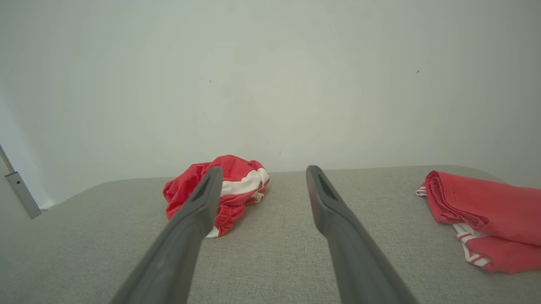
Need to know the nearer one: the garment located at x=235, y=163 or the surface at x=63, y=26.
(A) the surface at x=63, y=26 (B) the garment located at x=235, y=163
(B) the garment located at x=235, y=163
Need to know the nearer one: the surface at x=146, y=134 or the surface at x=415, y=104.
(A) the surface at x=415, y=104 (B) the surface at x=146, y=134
(A) the surface at x=415, y=104
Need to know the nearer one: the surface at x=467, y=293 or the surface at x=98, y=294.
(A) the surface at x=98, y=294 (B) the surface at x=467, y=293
(B) the surface at x=467, y=293
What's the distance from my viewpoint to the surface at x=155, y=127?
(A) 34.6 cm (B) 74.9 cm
(B) 74.9 cm
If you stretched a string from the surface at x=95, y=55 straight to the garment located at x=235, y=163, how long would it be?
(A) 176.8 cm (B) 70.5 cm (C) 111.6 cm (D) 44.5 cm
(B) 70.5 cm
